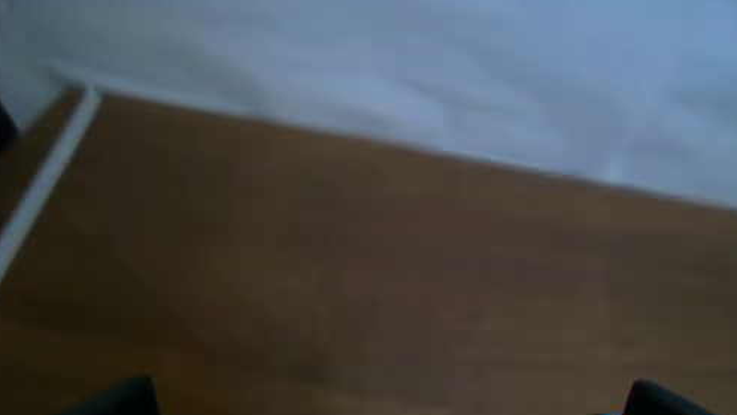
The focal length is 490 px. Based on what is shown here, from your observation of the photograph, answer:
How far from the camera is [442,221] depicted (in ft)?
2.088

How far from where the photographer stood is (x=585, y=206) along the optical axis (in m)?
0.673

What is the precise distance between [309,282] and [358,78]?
11.20 inches

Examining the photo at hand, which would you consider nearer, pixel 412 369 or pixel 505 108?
pixel 412 369

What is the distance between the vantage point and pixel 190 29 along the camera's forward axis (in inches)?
25.53

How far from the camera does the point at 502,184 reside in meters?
0.688

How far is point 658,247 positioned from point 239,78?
621 millimetres

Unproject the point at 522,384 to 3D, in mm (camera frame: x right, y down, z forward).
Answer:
(164, 188, 499)

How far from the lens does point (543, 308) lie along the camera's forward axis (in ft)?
1.844

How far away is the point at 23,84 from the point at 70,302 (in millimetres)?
452

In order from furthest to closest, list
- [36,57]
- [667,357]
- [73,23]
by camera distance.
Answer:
[36,57]
[73,23]
[667,357]

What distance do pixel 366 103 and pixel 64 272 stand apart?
0.429m

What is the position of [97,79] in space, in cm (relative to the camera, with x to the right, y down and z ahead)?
(-41.0, -19.3, 75.2)

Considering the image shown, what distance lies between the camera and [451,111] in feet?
2.216

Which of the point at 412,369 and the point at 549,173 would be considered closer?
the point at 412,369

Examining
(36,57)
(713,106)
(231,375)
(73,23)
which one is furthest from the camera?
(36,57)

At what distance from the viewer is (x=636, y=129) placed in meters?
0.634

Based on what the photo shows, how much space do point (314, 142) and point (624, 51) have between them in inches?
16.45

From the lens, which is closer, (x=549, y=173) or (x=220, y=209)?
(x=220, y=209)

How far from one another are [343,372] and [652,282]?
405mm

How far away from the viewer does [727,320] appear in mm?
565

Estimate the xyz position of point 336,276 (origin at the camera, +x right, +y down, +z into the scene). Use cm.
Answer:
(-3.7, 8.3, 57.2)

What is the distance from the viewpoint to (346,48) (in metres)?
0.629
